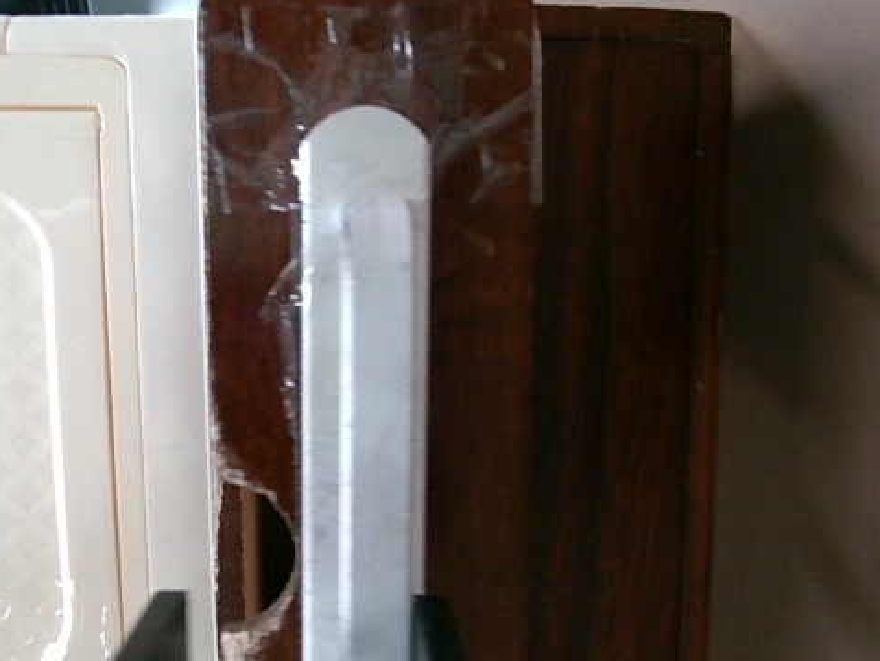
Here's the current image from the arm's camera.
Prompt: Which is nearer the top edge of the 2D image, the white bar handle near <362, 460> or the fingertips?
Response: the white bar handle near <362, 460>

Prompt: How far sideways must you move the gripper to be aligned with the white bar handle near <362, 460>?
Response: 17 millimeters right

